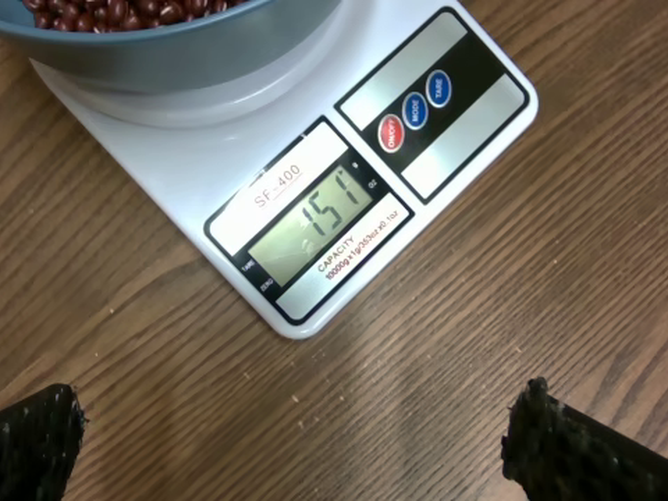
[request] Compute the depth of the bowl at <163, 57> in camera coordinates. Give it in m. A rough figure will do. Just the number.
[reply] 0.11
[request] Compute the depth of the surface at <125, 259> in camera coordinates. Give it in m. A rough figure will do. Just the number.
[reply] 0.19
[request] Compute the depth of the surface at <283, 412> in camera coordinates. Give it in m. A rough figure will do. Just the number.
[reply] 0.19
